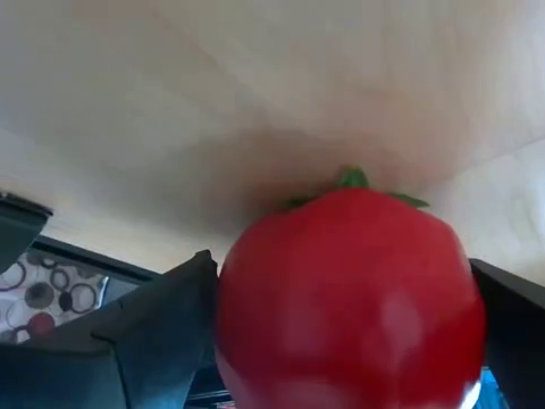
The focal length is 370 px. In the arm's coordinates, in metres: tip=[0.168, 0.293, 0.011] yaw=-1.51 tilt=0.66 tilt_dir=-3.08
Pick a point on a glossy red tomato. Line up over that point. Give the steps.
Glossy red tomato: at (351, 311)
Where the gripper would land: (343, 224)
Gap right in the image ≈ -0.002 m
Gap up in the image ≈ 0.029 m, after correcting for the viewing angle (in raw pixels, the point is below the landing spot)
Image right, in the arm's axes = (cos(yaw), sin(yaw)) = (cos(-1.51), sin(-1.51)) = (0.061, -0.998)
Image up, in the arm's axes = (-sin(yaw), cos(yaw)) = (0.998, 0.061)
Move = gap right · image right + gap up · image up = -0.002 · (0.061, -0.998) + 0.029 · (0.998, 0.061) = (0.029, 0.004) m
New position = tip + move = (0.168, 0.293) + (0.029, 0.004) = (0.197, 0.297) m
Distance to move = √(0.029² + 0.004²) = 0.029 m
Already lined up (within 0.02 m)? 0.029 ≥ 0.02, so no
